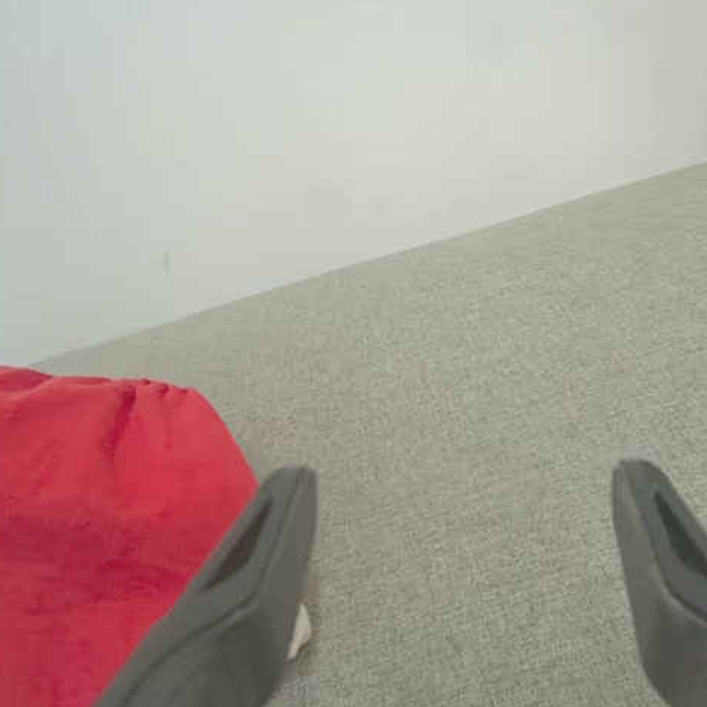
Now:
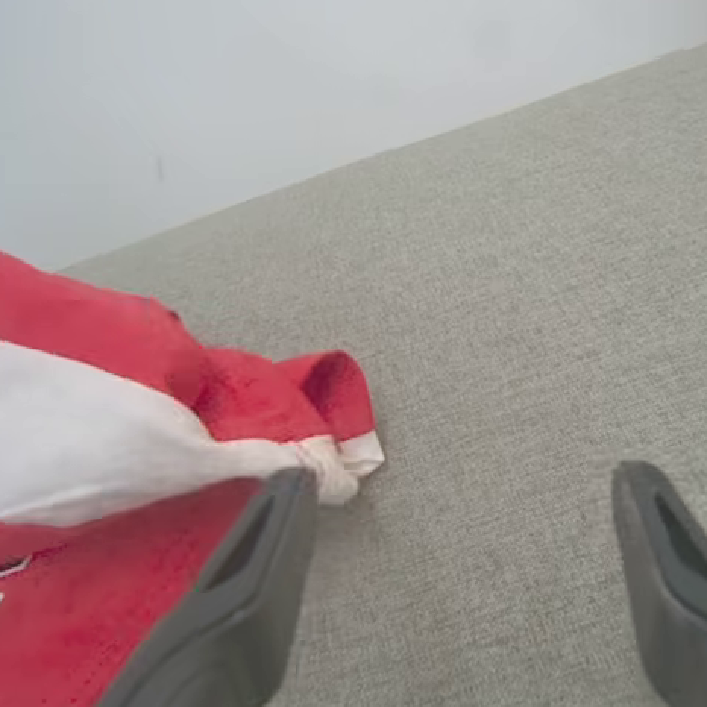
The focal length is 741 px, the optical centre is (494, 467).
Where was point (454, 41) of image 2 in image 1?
[443, 158]
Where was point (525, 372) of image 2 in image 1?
[489, 477]
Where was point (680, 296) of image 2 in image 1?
[625, 414]
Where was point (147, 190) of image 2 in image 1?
[153, 279]
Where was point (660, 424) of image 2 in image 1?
[601, 528]
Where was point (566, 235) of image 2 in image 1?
[531, 354]
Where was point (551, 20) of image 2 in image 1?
[532, 143]
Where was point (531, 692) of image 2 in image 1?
out of view
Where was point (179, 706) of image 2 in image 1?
on the gripper
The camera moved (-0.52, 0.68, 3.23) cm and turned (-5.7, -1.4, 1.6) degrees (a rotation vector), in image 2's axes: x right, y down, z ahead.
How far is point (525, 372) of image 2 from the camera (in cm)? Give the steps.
Same point in image 1: (489, 477)
Lens distortion: small
Corrected for the turn = (489, 477) rotated by (5.7, 1.4, -1.6) degrees = (506, 403)
Parallax in y = 403 - 372 = 31 px
Pixels from centre = 403 - 467 = -64 px
Depth = (focal length · move down - pixels from centre · move ahead) / parallax = (741 · 0.68 - (-64) · 3.23) / 31 = (503.88 - (-206.72)) / 31 = 710.6 / 31 = 22.9 cm
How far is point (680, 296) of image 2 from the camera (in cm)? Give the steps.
Same point in image 1: (625, 414)
Lens distortion: small
Corrected for the turn = (625, 414) rotated by (5.7, 1.4, -1.6) degrees = (643, 335)
Parallax in y = 335 - 296 = 39 px
Pixels from centre = 335 - 467 = -132 px
Depth = (focal length · move down - pixels from centre · move ahead) / parallax = (741 · 0.68 - (-132) · 3.23) / 39 = (503.88 - (-426.36)) / 39 = 930.24 / 39 = 23.9 cm
